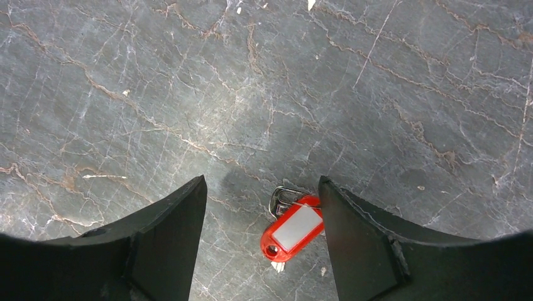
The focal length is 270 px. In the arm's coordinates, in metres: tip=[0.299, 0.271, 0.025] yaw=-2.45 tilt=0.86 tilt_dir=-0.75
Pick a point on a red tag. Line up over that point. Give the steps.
Red tag: at (298, 226)
Where the gripper would land: (266, 178)
Error right in the picture ~ 0.020 m
Error up in the picture ~ -0.027 m
Picture right, in the arm's axes = (cos(yaw), sin(yaw)) = (cos(-2.45), sin(-2.45)) = (-0.770, -0.638)
Picture up, in the arm's axes = (-sin(yaw), cos(yaw)) = (0.638, -0.770)
Move = error right * picture right + error up * picture up = 0.020 * (-0.770, -0.638) + (-0.027) * (0.638, -0.770) = (-0.033, 0.008) m
Goal = tip + move = (0.299, 0.271) + (-0.033, 0.008) = (0.266, 0.279) m
Length of the move = sqrt((-0.033)**2 + 0.008**2) = 0.034 m
Lined up to begin with (within 0.02 m)? 0.034 >= 0.02, so no
